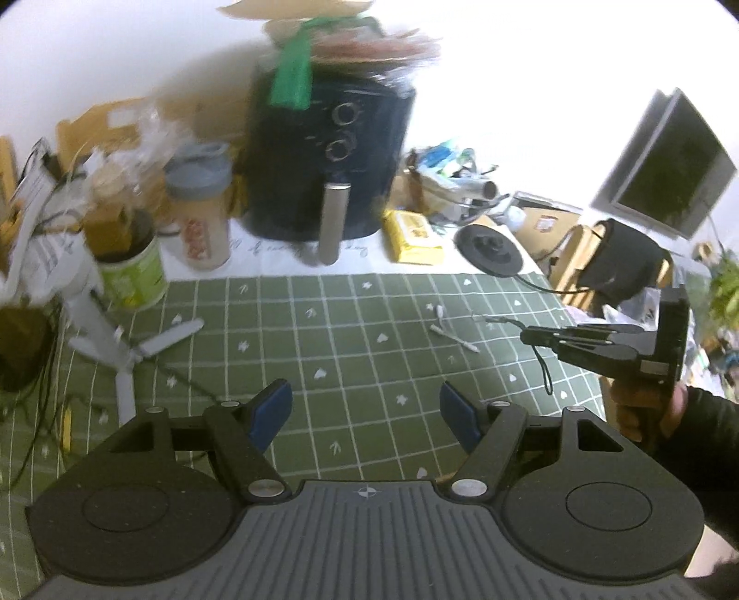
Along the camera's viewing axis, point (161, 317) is 0.423m out.
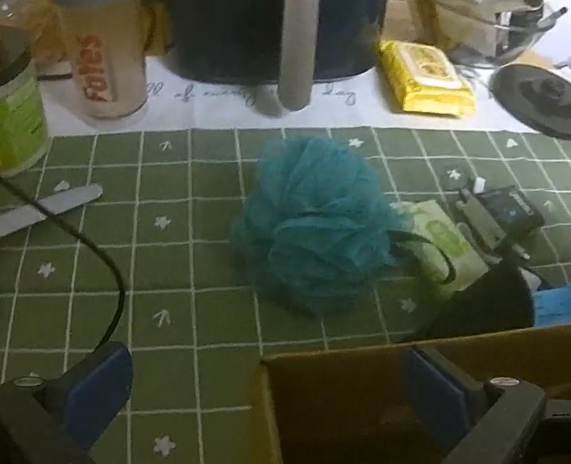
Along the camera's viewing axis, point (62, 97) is 0.557m out.
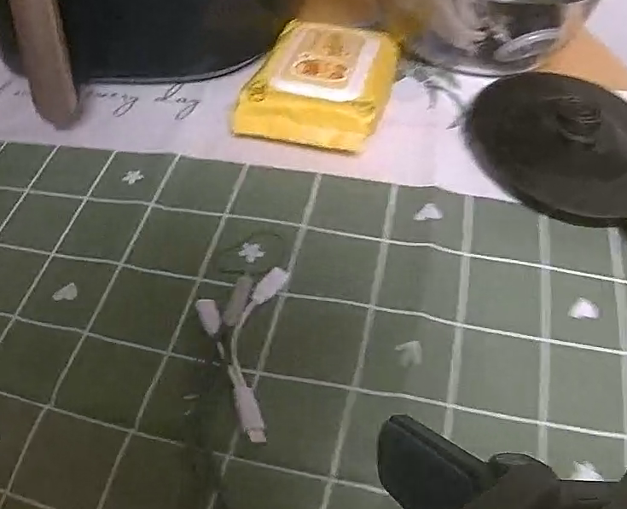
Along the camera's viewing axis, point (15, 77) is 0.506m out.
